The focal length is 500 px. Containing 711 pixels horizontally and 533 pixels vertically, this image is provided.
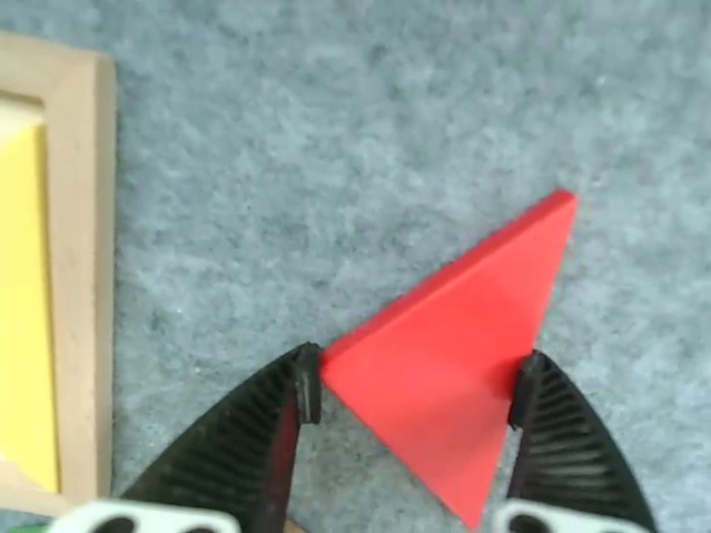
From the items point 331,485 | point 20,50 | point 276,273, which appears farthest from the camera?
point 331,485

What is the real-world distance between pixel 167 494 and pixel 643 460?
0.391 ft

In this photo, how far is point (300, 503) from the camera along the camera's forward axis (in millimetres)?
144

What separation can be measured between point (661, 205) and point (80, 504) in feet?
0.532

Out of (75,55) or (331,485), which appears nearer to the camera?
(75,55)

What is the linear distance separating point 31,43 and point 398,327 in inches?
3.50

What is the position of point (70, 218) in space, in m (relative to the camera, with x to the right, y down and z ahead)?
(-0.058, -0.010, 0.105)

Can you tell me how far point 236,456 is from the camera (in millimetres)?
88

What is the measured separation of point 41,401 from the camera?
123mm

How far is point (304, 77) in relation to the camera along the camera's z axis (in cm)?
10.0

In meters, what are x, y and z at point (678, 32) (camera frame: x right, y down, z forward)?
(0.061, -0.044, 0.093)

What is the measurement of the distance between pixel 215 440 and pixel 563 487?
6.0cm

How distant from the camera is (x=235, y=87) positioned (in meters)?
0.102

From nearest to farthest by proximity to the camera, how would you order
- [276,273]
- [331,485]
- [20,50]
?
[20,50] → [276,273] → [331,485]

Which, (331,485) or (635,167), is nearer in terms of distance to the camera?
(635,167)

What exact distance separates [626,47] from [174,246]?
0.103 metres

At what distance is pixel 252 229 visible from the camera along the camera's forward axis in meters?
0.113

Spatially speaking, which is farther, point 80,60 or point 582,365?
point 582,365

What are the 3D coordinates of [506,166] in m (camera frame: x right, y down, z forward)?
(0.032, -0.021, 0.105)

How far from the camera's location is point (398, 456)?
0.122 m

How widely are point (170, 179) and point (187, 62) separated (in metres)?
0.024

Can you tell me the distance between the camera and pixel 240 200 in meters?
0.111

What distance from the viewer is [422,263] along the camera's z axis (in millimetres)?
114
